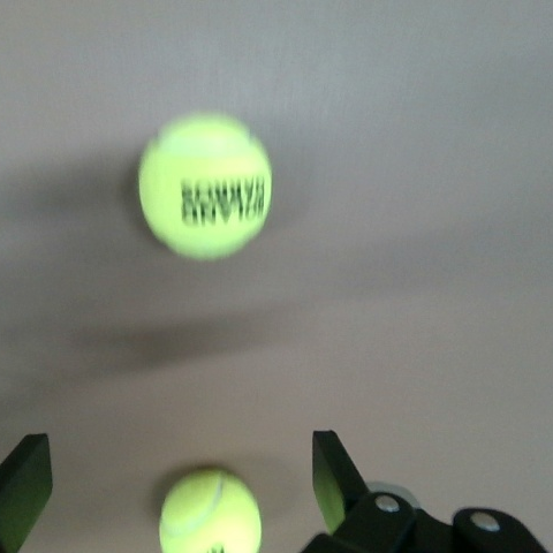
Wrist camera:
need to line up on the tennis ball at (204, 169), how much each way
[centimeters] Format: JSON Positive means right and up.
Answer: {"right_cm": 1, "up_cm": 10}
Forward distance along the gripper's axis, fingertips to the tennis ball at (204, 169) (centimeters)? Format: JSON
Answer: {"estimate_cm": 4}
